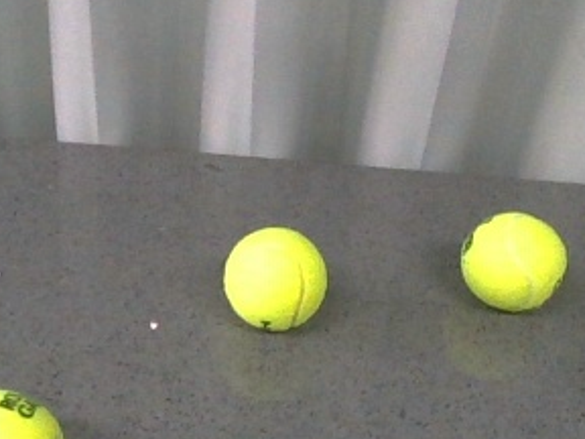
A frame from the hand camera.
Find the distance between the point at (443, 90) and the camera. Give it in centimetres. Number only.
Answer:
72.1
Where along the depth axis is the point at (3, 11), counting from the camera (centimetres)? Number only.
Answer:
68.0
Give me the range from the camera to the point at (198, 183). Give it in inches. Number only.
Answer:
27.2
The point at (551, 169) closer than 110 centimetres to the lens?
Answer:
Yes
